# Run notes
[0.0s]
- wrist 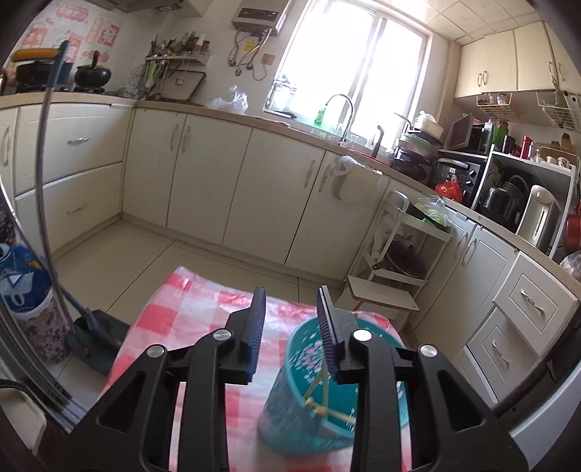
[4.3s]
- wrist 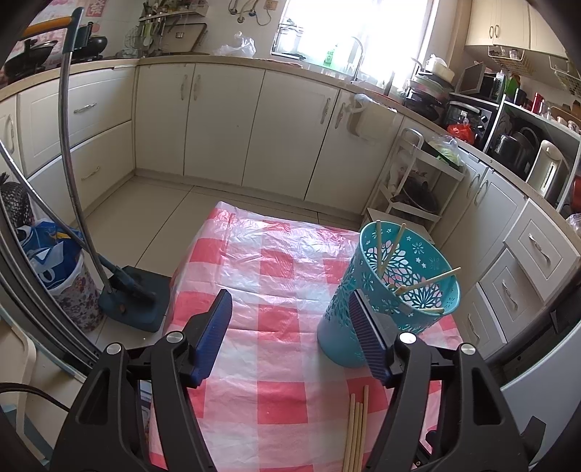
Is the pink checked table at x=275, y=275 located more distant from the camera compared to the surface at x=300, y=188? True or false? False.
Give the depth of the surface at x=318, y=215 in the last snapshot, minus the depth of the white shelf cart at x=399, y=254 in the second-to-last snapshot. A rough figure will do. 28 centimetres.
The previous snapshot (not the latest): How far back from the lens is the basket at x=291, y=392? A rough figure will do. 12 centimetres.
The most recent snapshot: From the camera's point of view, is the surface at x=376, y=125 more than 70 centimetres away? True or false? True.
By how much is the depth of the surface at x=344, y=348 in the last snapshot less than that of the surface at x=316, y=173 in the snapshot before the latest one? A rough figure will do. 83 centimetres.
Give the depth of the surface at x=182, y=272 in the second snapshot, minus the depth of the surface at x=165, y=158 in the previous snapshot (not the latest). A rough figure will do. -73 centimetres.
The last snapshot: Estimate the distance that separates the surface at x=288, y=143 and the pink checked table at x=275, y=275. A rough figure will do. 92 centimetres.
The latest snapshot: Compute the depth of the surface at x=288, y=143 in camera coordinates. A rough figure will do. 109 centimetres.
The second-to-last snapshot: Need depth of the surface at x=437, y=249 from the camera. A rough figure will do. 101 centimetres.
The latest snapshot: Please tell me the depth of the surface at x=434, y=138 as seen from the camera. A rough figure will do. 91 centimetres.
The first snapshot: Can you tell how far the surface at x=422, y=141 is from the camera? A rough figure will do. 118 centimetres.
